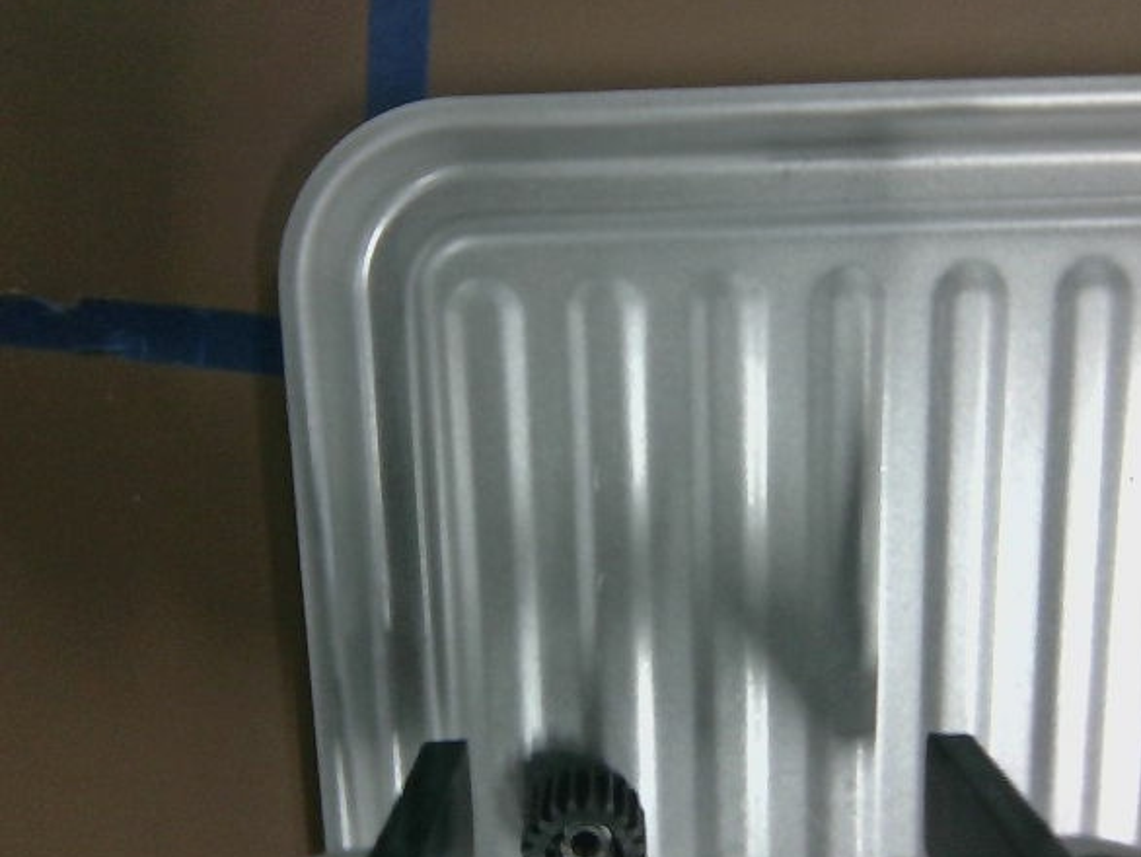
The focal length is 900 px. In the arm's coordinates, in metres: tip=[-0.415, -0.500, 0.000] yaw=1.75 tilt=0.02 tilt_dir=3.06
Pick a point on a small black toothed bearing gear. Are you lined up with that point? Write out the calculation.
Small black toothed bearing gear: pixel (581, 846)
Going straight down, the gripper lands at: (692, 762)
Offset right in the image: about -0.020 m
Offset up in the image: about -0.011 m
Image right, in the arm's axes = (cos(yaw), sin(yaw)) = (cos(1.75), sin(1.75)) = (-0.178, 0.984)
Image up, in the arm's axes = (-sin(yaw), cos(yaw)) = (-0.984, -0.178)
Move = offset right * image right + offset up * image up = -0.020 * (-0.178, 0.984) + (-0.011) * (-0.984, -0.178) = (0.014, -0.018) m
Target = tip + move = (-0.415, -0.500) + (0.014, -0.018) = (-0.401, -0.518) m
Length of the move = sqrt(0.014^2 + (-0.018)^2) = 0.023 m
Lined up (within 0.02 m)? 0.023 >= 0.02, so no
